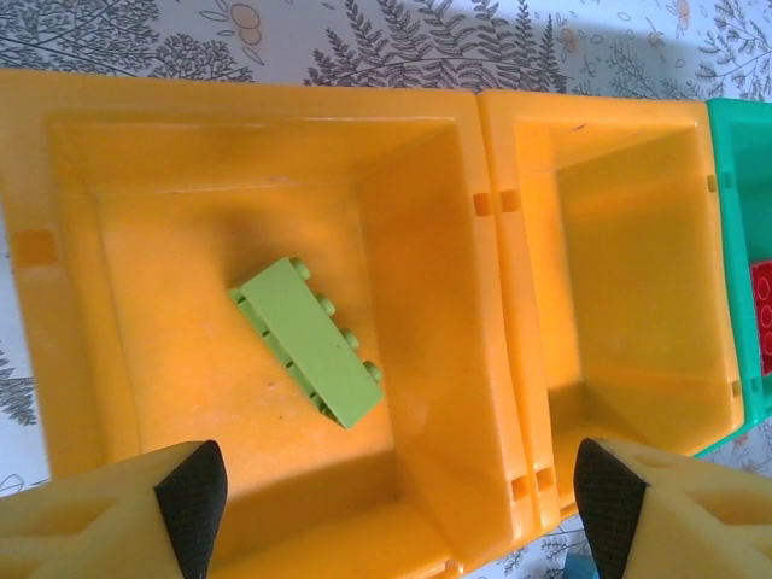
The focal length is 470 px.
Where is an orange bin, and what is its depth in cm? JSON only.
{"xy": [153, 192], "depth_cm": 16.7}
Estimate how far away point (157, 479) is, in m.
0.07
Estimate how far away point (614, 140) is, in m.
0.20
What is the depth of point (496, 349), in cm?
14.3
